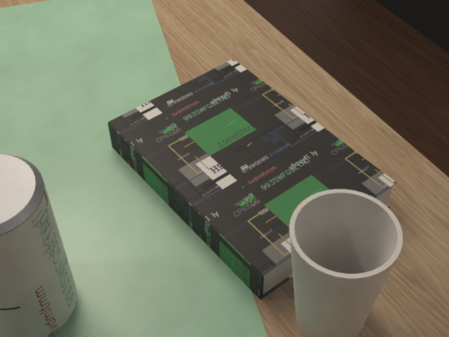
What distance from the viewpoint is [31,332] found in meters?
0.443

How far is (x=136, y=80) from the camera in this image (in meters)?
0.646

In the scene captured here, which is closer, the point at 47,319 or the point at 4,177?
the point at 4,177

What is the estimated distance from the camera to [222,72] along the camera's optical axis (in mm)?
605

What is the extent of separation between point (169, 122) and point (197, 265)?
129 millimetres

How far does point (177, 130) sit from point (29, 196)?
0.190 meters

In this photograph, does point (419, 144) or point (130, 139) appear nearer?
point (130, 139)

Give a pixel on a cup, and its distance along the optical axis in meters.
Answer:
(341, 247), 0.453 meters

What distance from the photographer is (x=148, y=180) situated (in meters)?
0.549

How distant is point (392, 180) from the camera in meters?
0.513

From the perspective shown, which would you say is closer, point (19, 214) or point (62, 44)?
point (19, 214)

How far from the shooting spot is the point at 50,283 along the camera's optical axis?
1.394ft

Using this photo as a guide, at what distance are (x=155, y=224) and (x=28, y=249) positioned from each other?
0.146m

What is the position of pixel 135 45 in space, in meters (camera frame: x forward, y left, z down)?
(0.684, 0.091, -0.124)

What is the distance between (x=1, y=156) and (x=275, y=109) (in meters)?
0.246

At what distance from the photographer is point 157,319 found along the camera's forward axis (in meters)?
0.467

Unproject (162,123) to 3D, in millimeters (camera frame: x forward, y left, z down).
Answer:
(560, 51, -37)

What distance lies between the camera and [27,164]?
1.317 ft
